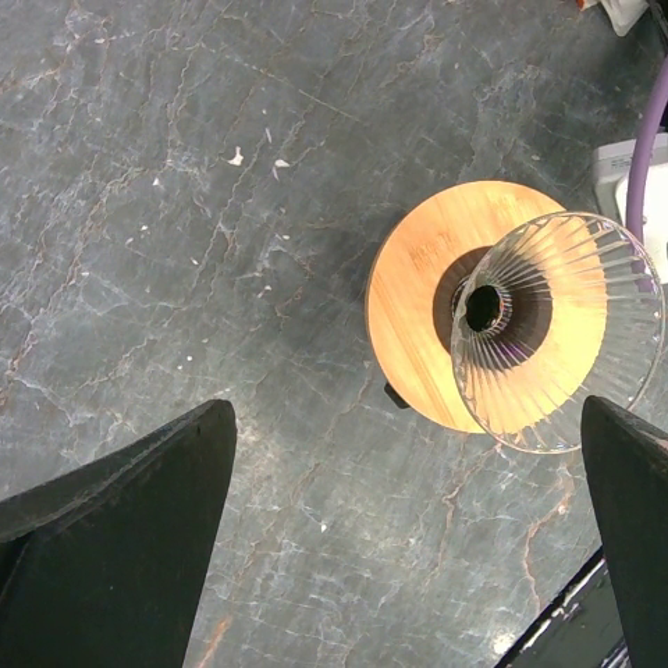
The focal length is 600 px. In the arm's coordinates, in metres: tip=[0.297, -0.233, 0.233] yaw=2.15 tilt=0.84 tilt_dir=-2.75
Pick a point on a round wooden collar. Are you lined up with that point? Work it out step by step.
Round wooden collar: at (441, 237)
Going straight down, the gripper lands at: (336, 345)
Gap right in the image ≈ 0.042 m
Gap up in the image ≈ 0.056 m
Image right, in the arm's axes = (cos(yaw), sin(yaw)) = (cos(2.15), sin(2.15)) = (-0.547, 0.837)
Image up, in the arm's axes = (-sin(yaw), cos(yaw)) = (-0.837, -0.547)
Move = gap right · image right + gap up · image up = 0.042 · (-0.547, 0.837) + 0.056 · (-0.837, -0.547) = (-0.070, 0.005) m
New position = tip + move = (0.297, -0.233) + (-0.070, 0.005) = (0.227, -0.228) m
Distance to move = √((-0.070)² + 0.005²) = 0.070 m
Lined up (within 0.02 m)? 0.070 ≥ 0.02, so no
